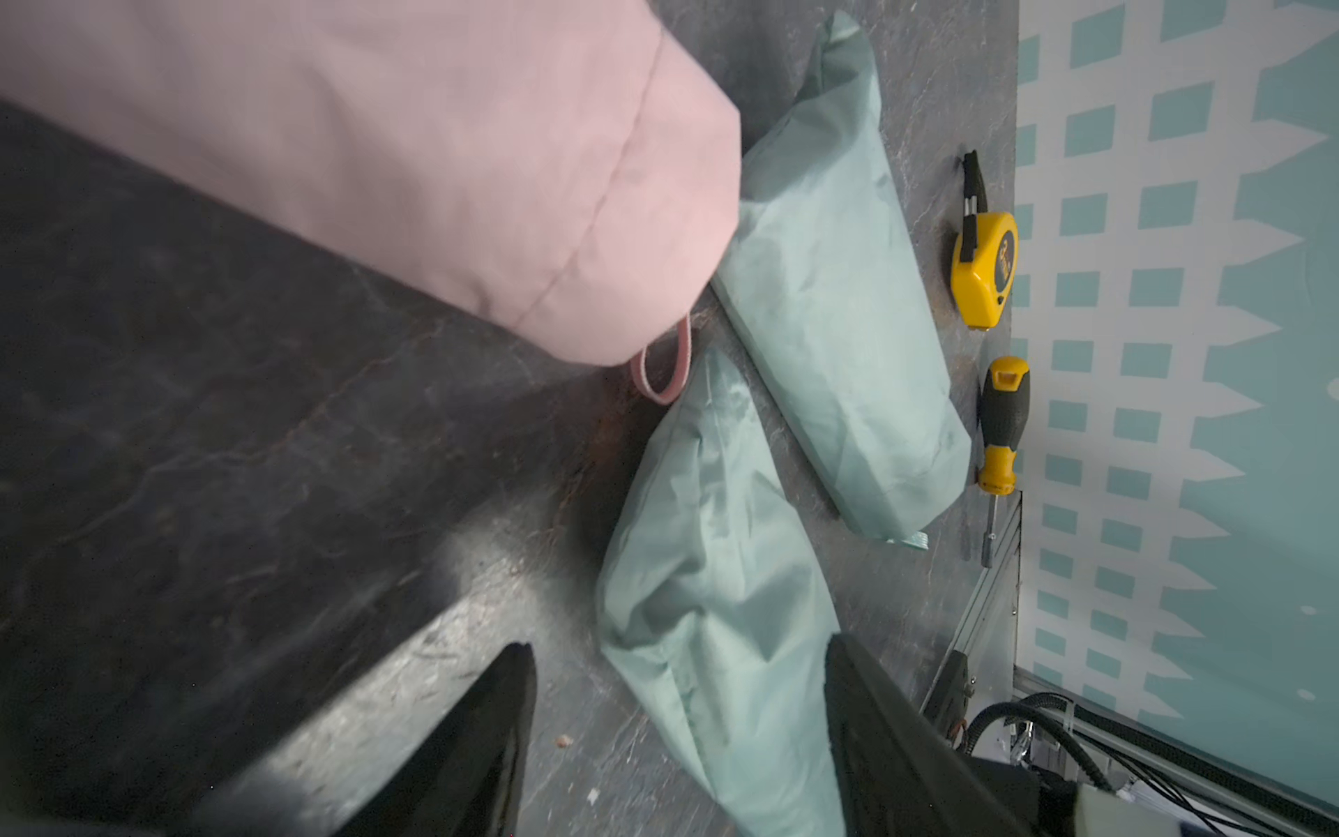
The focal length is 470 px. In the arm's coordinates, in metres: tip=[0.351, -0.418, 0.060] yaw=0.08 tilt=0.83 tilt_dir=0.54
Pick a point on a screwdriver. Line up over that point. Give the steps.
Screwdriver: at (1006, 390)
Spot straight below the gripper: (563, 590)
Error right in the image ≈ 0.368 m
Error up in the image ≈ 0.025 m
Image right, in the arm's axes = (cos(yaw), sin(yaw)) = (cos(0.08), sin(0.08)) = (0.997, 0.080)
Image up, in the arm's axes = (-sin(yaw), cos(yaw)) = (-0.080, 0.997)
Move = error right * image right + error up * image up = 0.368 * (0.997, 0.080) + 0.025 * (-0.080, 0.997) = (0.365, 0.054) m
Goal = tip + move = (0.351, -0.418) + (0.365, 0.054) = (0.716, -0.364) m
Length of the move = sqrt(0.365^2 + 0.054^2) = 0.369 m
Lined up to begin with (within 0.02 m)? 0.369 >= 0.02, so no
